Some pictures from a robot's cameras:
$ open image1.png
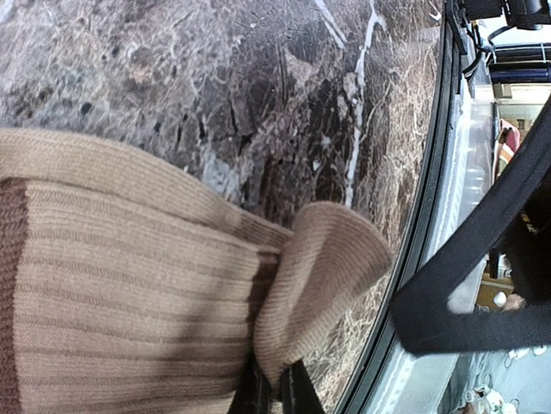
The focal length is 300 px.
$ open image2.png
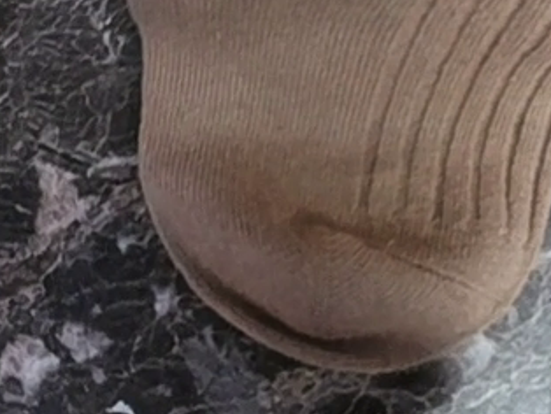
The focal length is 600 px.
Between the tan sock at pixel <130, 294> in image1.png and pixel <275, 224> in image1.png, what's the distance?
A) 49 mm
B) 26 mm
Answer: A
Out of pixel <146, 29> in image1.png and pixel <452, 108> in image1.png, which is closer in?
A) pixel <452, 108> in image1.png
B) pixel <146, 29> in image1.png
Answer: B
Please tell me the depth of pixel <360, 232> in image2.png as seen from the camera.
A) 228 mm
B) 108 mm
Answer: B
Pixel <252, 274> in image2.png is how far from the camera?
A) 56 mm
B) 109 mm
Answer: B
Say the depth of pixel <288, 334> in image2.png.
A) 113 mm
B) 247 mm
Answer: A
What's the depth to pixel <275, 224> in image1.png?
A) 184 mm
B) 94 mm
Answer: B
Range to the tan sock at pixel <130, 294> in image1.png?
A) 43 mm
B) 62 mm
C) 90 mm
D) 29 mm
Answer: B
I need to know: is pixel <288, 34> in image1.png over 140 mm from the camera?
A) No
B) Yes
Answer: A
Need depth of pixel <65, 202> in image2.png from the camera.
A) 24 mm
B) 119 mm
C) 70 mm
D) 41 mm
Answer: B
